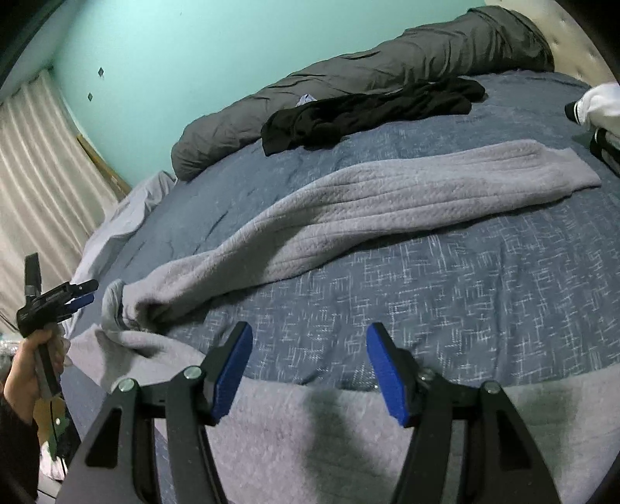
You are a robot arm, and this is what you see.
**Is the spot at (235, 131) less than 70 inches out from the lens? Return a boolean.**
True

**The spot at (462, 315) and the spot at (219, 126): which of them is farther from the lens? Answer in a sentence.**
Measured from the camera, the farther of the spot at (462, 315) and the spot at (219, 126) is the spot at (219, 126).

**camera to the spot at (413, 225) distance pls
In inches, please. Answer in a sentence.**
The z-distance from the camera to the spot at (413, 225) is 8.0 inches.

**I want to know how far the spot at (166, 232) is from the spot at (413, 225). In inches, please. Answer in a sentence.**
The spot at (166, 232) and the spot at (413, 225) are 27.5 inches apart.

